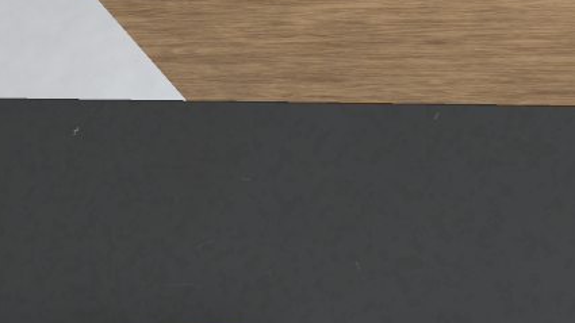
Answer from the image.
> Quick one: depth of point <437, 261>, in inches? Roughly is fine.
approx. 14 inches
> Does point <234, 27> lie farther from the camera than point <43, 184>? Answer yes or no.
yes
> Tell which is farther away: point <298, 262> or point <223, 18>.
point <223, 18>
